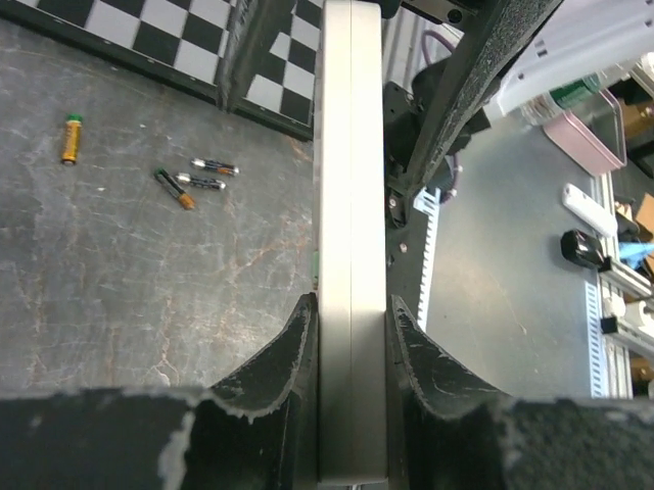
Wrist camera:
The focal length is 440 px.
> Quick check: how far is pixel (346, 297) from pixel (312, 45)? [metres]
0.47 m
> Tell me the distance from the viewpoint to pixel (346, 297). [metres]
0.12 m
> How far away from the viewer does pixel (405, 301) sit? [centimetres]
50 cm
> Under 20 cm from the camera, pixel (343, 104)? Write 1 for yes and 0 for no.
1
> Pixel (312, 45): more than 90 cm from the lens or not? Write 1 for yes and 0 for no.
0
